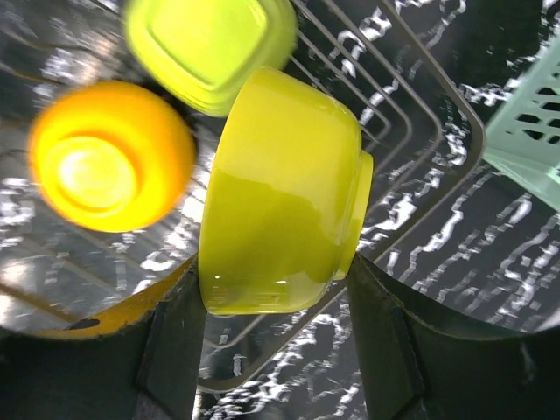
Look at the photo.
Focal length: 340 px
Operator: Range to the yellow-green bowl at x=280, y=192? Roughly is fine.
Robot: 0.11 metres.
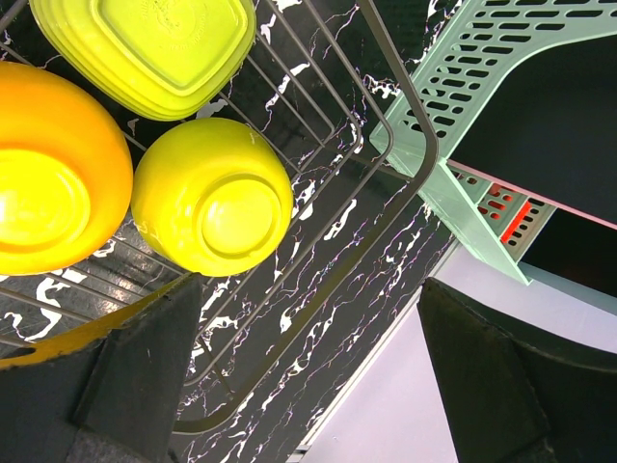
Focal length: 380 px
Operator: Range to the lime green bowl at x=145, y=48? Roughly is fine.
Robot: 0.18 metres.
